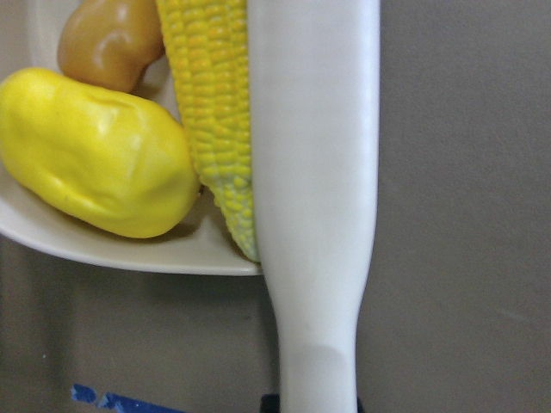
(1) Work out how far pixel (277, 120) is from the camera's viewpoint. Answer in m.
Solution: Looks like 0.121 m.
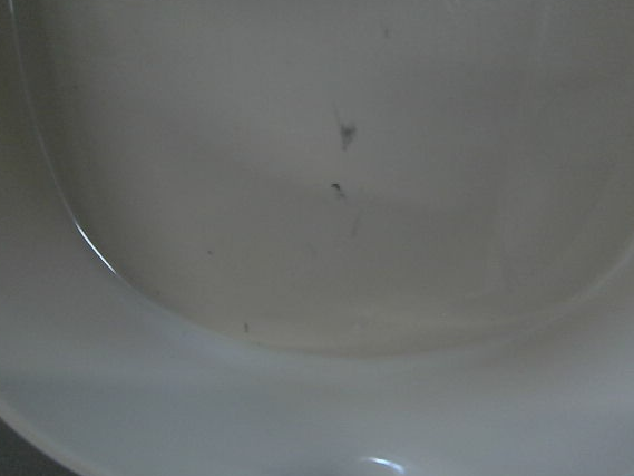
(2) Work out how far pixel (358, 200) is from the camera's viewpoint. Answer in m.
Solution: Looks like 0.142 m.
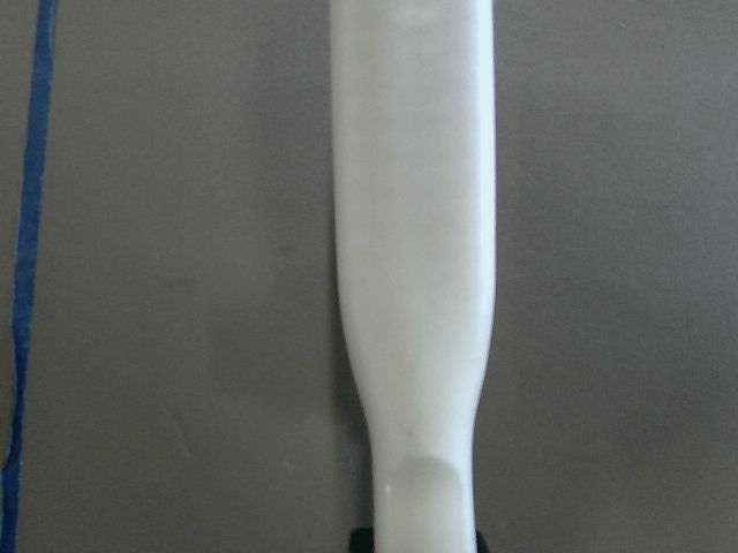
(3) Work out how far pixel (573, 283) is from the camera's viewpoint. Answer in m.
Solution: Looks like 0.225 m.
